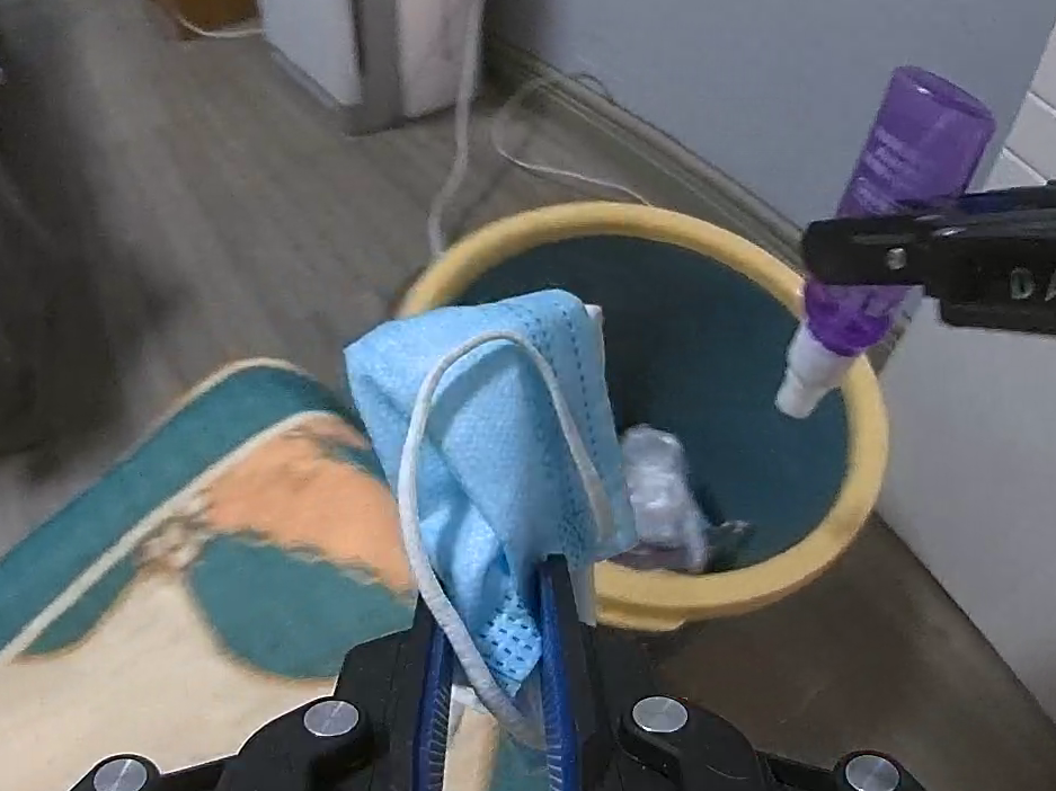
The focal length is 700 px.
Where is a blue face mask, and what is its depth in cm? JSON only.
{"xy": [482, 405], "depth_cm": 12.0}
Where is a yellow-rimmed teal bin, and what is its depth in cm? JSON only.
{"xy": [701, 313], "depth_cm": 44.3}
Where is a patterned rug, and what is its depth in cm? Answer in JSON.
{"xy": [194, 597], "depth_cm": 29.1}
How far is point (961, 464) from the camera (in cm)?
46.9
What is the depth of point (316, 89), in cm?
99.7
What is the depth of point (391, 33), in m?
0.85
